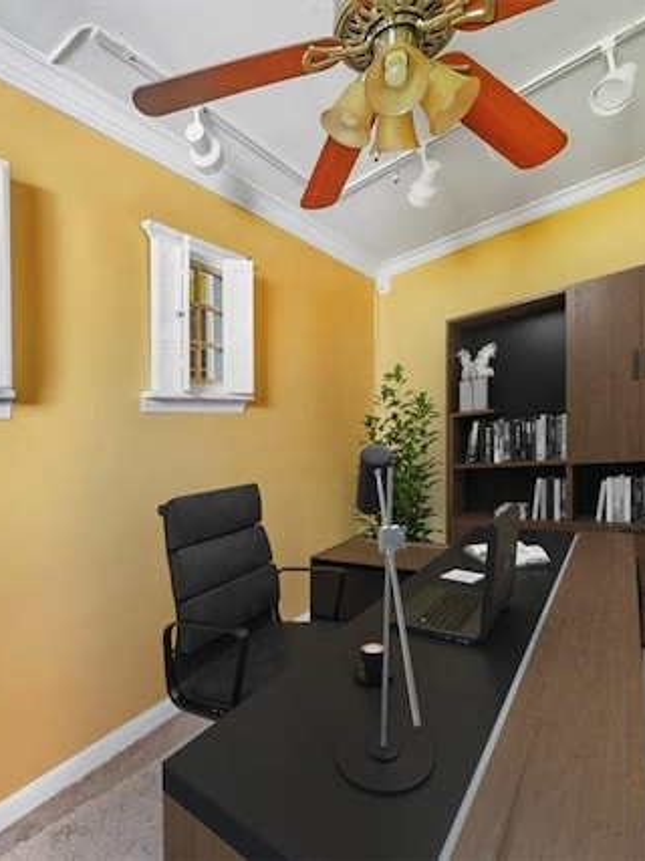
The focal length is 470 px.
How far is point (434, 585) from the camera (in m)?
1.193
